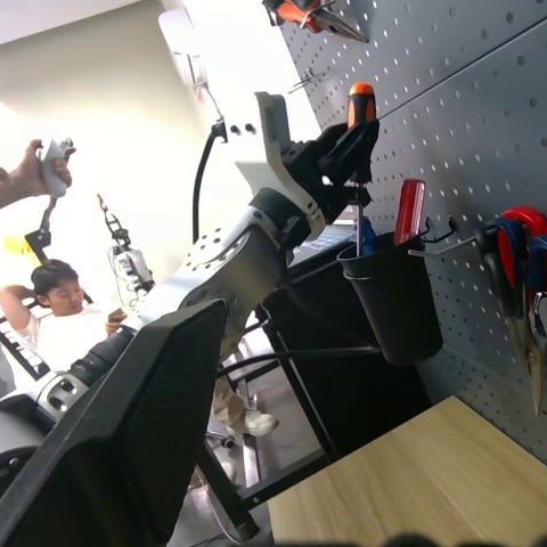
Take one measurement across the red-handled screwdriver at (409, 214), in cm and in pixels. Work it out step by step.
True size ≈ 5.4 cm
Edges: (406, 241), (414, 179)
Size in pixels = sqrt((414 - 406)^2 + (241 - 179)^2) = 63 px
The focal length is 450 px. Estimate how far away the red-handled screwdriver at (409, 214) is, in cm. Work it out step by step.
Depth = focal length * true size / size in pixels = 450 * 5.4 / 63 = 38.6 cm
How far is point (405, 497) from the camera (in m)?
0.486
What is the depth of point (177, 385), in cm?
7.5
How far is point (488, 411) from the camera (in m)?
0.528
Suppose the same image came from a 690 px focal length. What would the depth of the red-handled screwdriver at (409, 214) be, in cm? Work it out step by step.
Depth = focal length * true size / size in pixels = 690 * 5.4 / 63 = 59.1 cm
